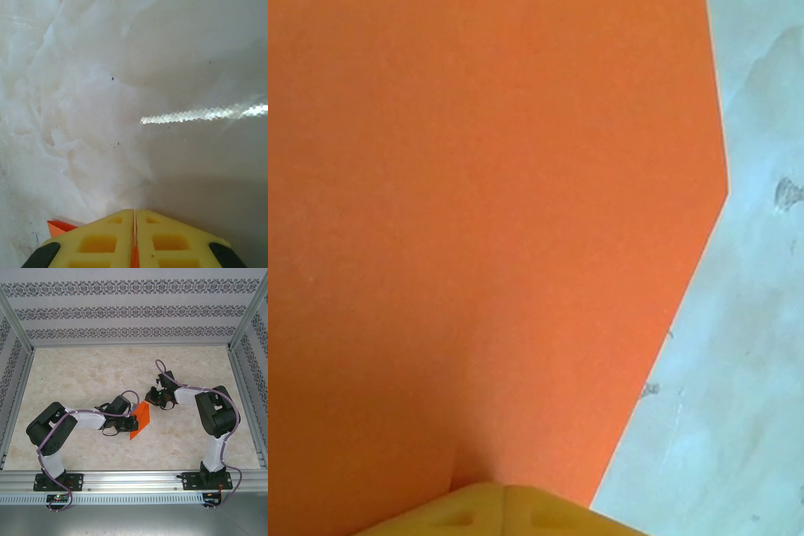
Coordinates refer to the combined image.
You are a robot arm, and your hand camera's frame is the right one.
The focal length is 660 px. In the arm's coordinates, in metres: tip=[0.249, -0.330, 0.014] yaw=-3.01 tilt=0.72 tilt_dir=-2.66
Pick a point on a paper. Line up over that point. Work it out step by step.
Paper: pixel (393, 176)
Going straight down, the gripper lands at: (499, 516)
Error right in the image ≈ -0.016 m
Error up in the image ≈ 0.049 m
Image right, in the arm's axes = (cos(yaw), sin(yaw)) = (cos(-3.01), sin(-3.01)) = (-0.991, -0.131)
Image up, in the arm's axes = (-sin(yaw), cos(yaw)) = (0.131, -0.991)
Move = error right * image right + error up * image up = -0.016 * (-0.991, -0.131) + 0.049 * (0.131, -0.991) = (0.022, -0.046) m
Goal = tip + move = (0.249, -0.330) + (0.022, -0.046) = (0.271, -0.376) m
Distance to move = sqrt(0.022^2 + (-0.046)^2) = 0.051 m
Lined up already (within 0.02 m)? 0.051 >= 0.02, so no
